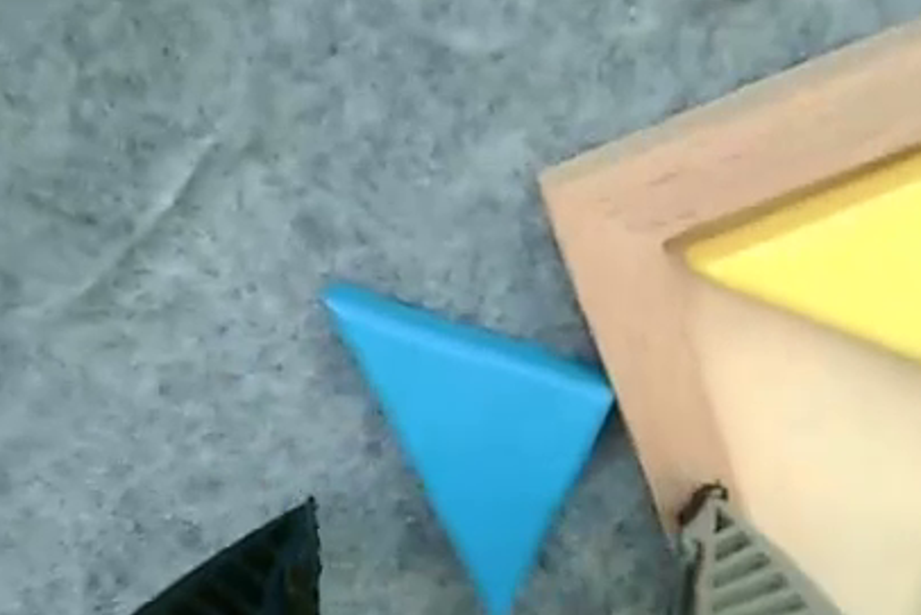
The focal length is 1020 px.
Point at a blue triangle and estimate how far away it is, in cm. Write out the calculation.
Position in the image: (497, 418)
Edges: (408, 456), (578, 365)
Span in pixels = √((578 - 408)² + (456 - 365)²) = 193 px
Physical span ≈ 2.2 cm
Distance = focal length · physical span / span in pixels = 1020 · 2.2 / 193 = 11.6 cm
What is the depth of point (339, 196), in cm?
11.4
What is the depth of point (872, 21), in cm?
10.6
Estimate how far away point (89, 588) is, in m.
0.14
